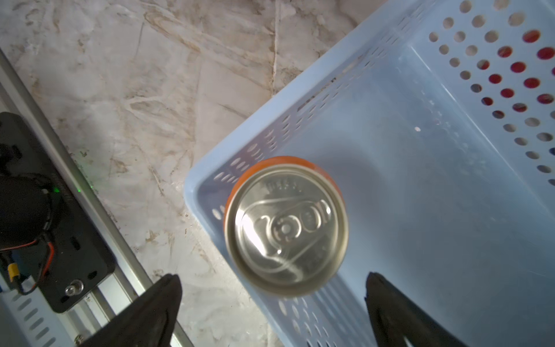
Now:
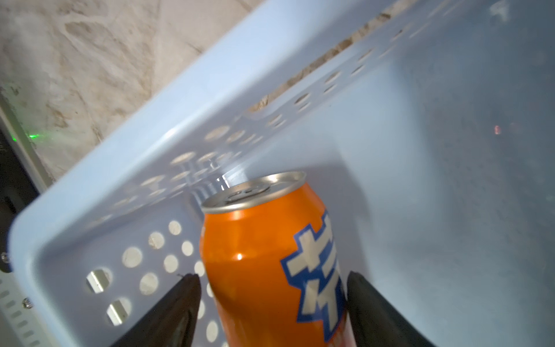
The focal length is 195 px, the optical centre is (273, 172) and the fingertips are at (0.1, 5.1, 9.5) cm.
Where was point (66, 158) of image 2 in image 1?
[125, 195]
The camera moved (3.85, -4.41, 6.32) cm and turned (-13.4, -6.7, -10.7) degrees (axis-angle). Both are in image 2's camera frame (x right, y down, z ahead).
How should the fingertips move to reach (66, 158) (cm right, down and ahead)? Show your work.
Match in image 1: (125, 195)
Lens distortion: small
Without the rotation = (125, 195) rotated by (13.4, 6.7, 10.7) degrees = (159, 125)
Shift in x = 159 − 66 = 93 px
Pixels from centre = 159 − 273 = -114 px
Depth = (focal length × move right − pixels from centre × move ahead) / shift = (195 × 3.85 − (-114) × 6.32) / 93 = (750.75 − (-720.48)) / 93 = 1471.23 / 93 = 15.8 cm
Right of the camera = (x − centre x) × depth / focal length = (66 − 273) × 15.8 / 195 = -16.8 cm
Down from the camera = (y − centre y) × depth / focal length = (158 − 172) × 15.8 / 195 = -1.1 cm
Offset = (right, down, depth) − fingertips = (-16.8, -1.1, 15.8) − (0.1, 5.1, 9.5) = (-16.9, -6.2, 6.3) cm
Between the fingers? no
